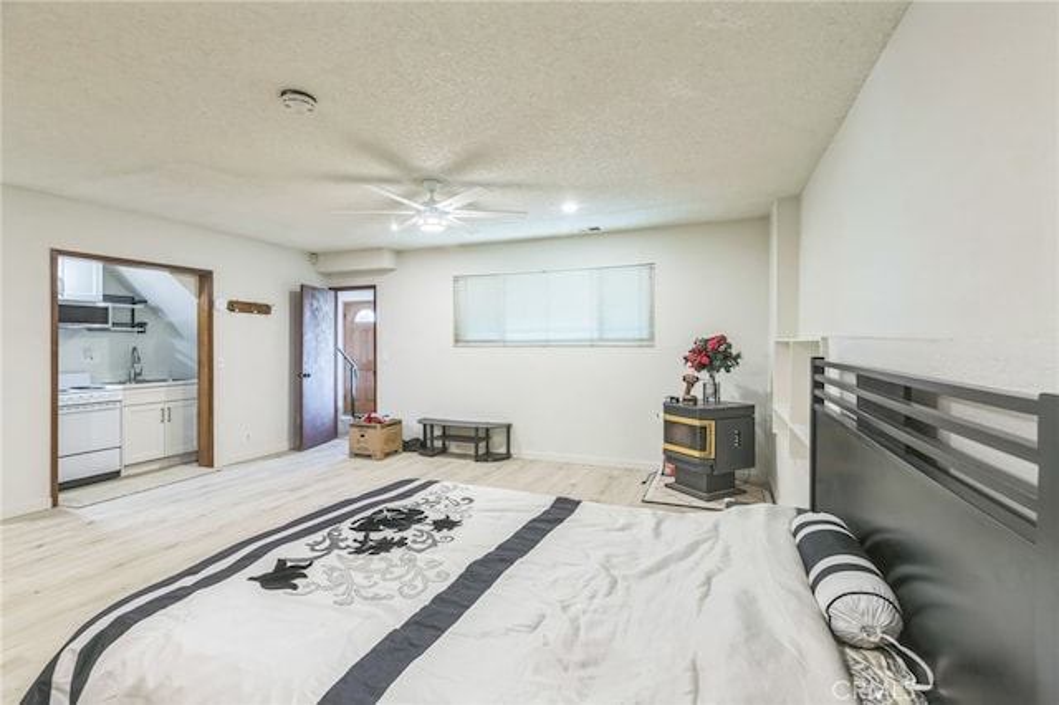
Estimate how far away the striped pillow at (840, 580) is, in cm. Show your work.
Endpoints: (806, 512), (881, 645)
True size ~ 39.3 cm
Size in pixels = sqrt((881 - 806)**2 + (645 - 512)**2) = 153 px
Focal length ~ 490 px
Distance from the camera = focal length * true size / size in pixels = 490 * 39.3 / 153 = 125.9 cm
